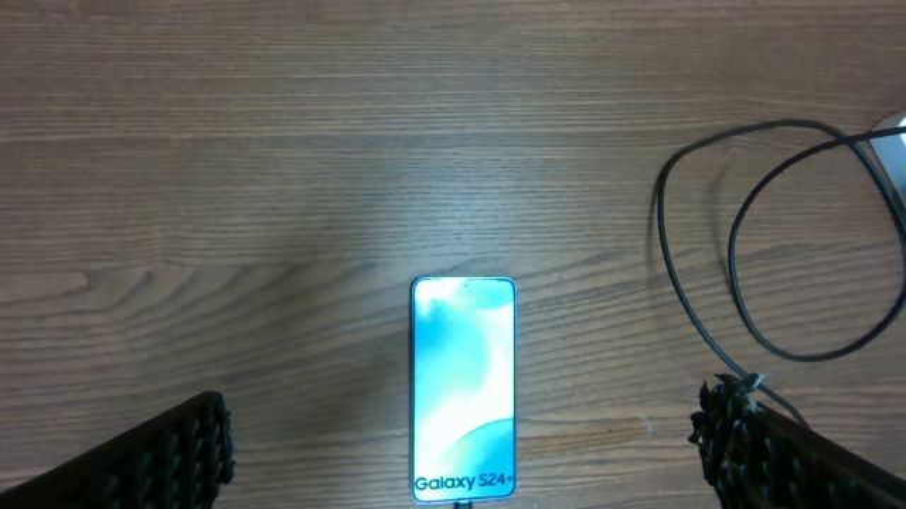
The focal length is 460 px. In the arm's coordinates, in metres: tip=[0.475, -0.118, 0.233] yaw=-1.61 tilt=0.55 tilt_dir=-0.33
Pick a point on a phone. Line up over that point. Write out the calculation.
Phone: at (463, 306)
Spot straight below the gripper: (393, 323)
Offset right in the image ≈ 0.048 m
Offset up in the image ≈ 0.014 m
Image right, in the arm's axes = (cos(yaw), sin(yaw)) = (cos(-1.61), sin(-1.61)) = (-0.039, -0.999)
Image up, in the arm's axes = (-sin(yaw), cos(yaw)) = (0.999, -0.039)
Move = offset right * image right + offset up * image up = 0.048 * (-0.039, -0.999) + 0.014 * (0.999, -0.039) = (0.012, -0.048) m
Goal = tip + move = (0.475, -0.118) + (0.012, -0.048) = (0.487, -0.166) m
Length of the move = sqrt(0.012^2 + (-0.048)^2) = 0.049 m
Lined up already (within 0.02 m)? 0.049 >= 0.02, so no
